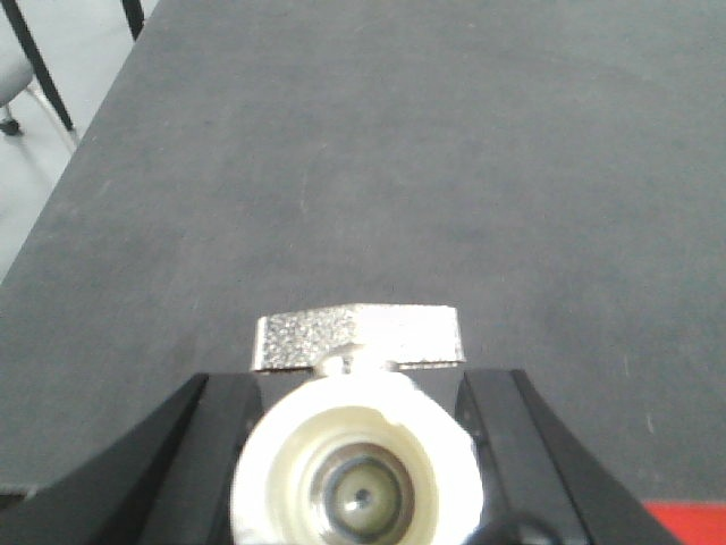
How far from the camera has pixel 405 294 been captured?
0.437m

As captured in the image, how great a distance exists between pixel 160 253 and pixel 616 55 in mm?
561

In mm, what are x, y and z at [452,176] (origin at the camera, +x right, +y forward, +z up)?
(96, 529, 67)

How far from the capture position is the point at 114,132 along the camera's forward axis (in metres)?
0.593

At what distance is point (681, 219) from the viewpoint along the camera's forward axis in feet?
1.576

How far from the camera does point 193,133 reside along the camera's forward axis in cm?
58.8

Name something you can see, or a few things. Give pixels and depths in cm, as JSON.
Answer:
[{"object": "silver handle", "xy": [356, 338], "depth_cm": 13.8}, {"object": "conveyor", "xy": [431, 170], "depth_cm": 53.5}, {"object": "valve", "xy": [356, 447], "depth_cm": 10.4}]

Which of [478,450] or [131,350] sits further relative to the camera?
[131,350]

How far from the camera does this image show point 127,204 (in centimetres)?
51.5

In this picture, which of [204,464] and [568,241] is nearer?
[204,464]

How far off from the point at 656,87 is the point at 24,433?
673 millimetres

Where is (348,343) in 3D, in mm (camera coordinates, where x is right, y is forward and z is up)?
(0, 135, -23)

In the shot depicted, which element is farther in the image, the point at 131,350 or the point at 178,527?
the point at 131,350

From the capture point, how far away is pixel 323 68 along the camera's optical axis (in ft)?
2.191

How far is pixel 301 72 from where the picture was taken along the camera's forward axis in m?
0.664

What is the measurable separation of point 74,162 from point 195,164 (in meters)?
0.123

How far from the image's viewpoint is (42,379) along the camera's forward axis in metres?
0.395

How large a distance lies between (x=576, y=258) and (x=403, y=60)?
344 millimetres
